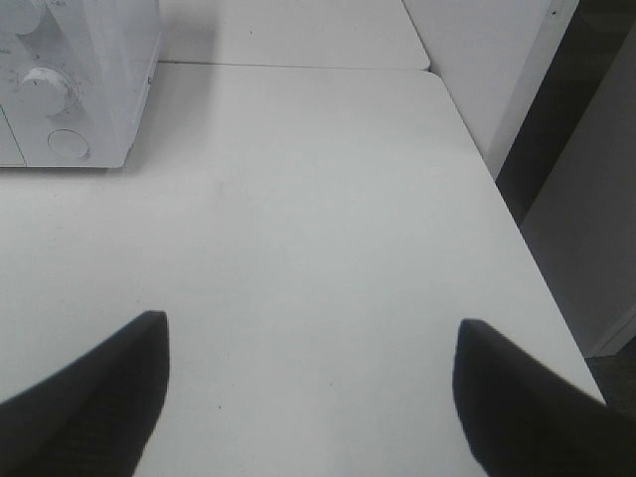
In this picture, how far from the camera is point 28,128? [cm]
roughly 45.5 cm
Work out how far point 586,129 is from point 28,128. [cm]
roughly 108.8 cm
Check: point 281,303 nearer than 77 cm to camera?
yes
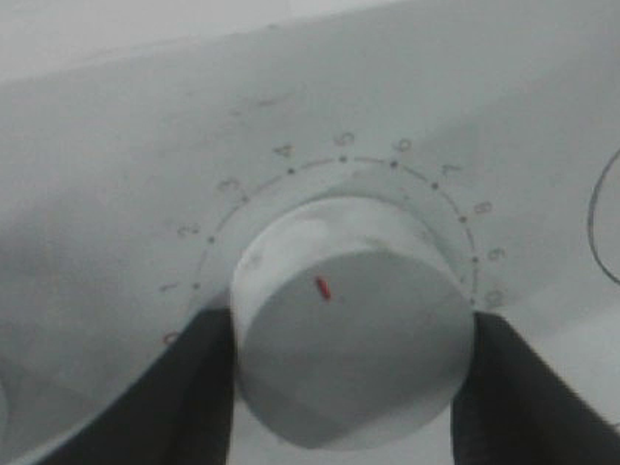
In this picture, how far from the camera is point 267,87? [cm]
roughly 10.4 cm
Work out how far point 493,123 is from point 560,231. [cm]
roughly 2.3 cm
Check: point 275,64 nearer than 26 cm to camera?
yes
